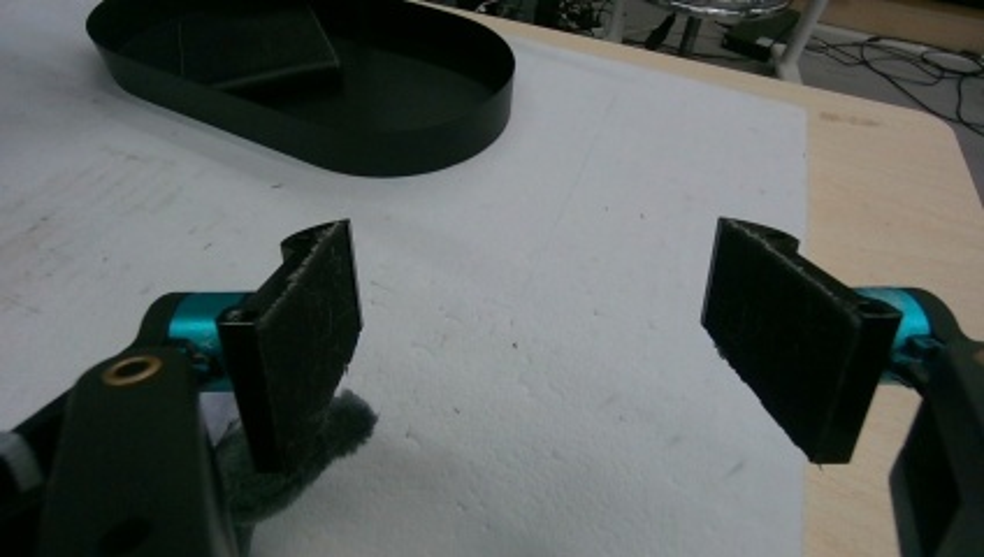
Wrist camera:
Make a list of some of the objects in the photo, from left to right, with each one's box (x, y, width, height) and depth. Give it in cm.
- black oval tray: [86, 0, 429, 176]; 34.1 cm
- black rectangular object: [176, 5, 165, 86]; 34.7 cm
- black rectangular object: [703, 218, 197, 246]; 9.2 cm
- black rectangular object: [722, 9, 79, 54]; 188.1 cm

